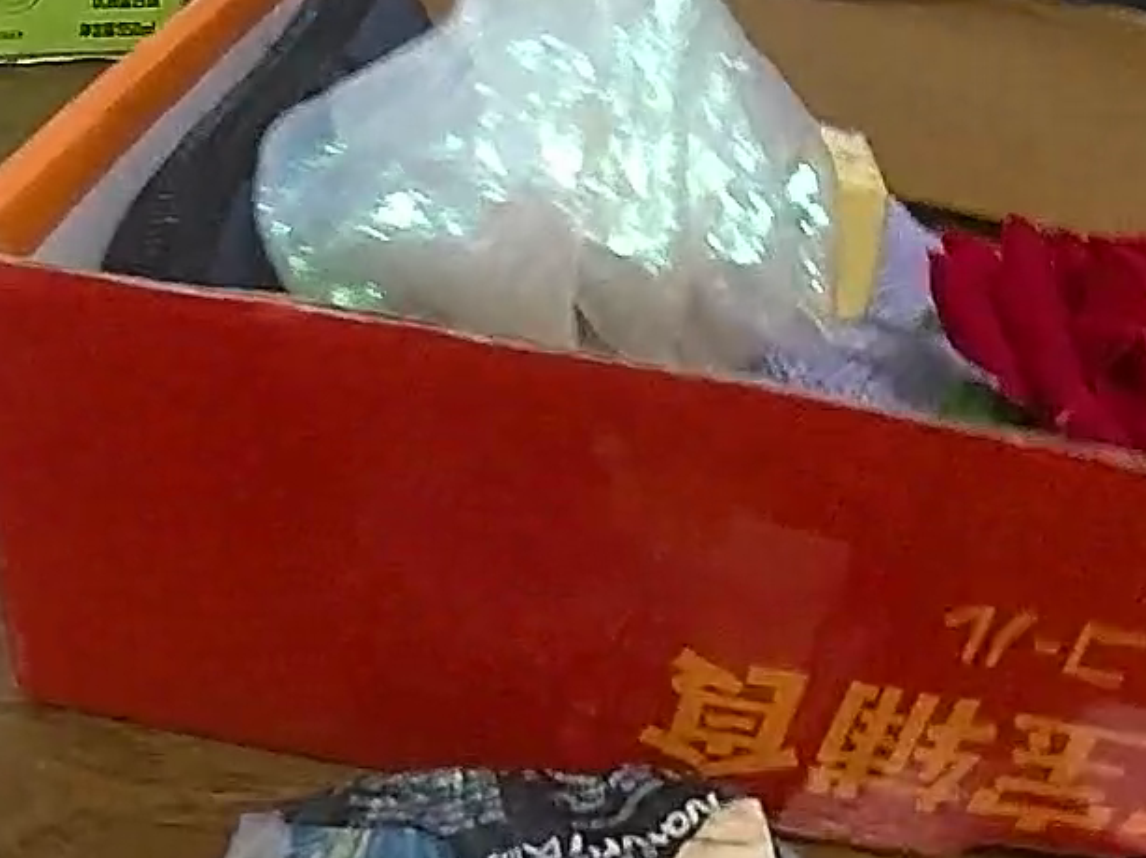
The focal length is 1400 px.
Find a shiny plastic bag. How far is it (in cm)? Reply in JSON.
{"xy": [581, 165], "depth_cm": 13.6}
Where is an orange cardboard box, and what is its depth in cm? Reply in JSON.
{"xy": [260, 519], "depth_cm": 15.7}
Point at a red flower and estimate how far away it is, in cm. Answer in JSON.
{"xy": [1109, 342], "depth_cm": 15.0}
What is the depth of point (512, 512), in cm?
15.0
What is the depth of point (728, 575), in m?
0.15
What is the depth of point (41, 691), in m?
0.19
